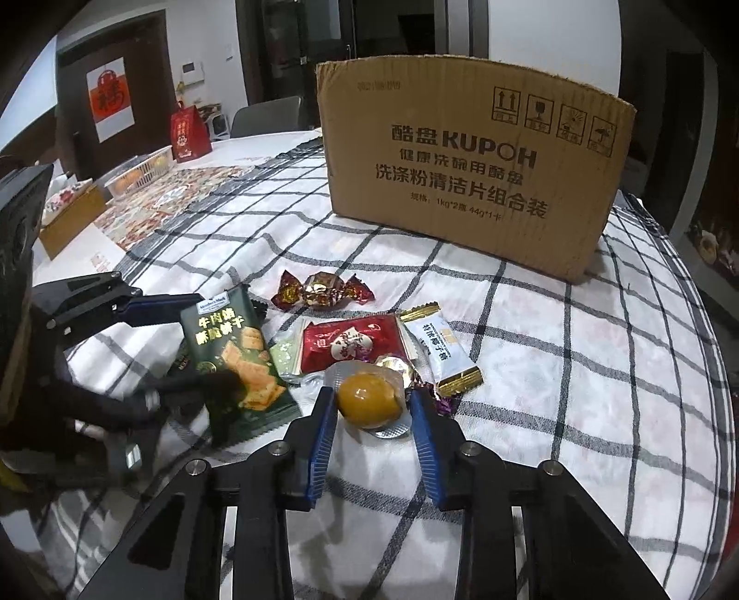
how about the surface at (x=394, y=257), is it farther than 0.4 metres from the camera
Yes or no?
No
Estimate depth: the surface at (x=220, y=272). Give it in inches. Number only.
8.7
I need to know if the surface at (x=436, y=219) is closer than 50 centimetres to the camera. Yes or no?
Yes
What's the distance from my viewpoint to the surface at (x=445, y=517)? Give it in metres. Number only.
0.098
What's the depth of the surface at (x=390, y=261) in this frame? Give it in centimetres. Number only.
21.4
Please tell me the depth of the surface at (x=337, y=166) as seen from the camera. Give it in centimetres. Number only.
21.8
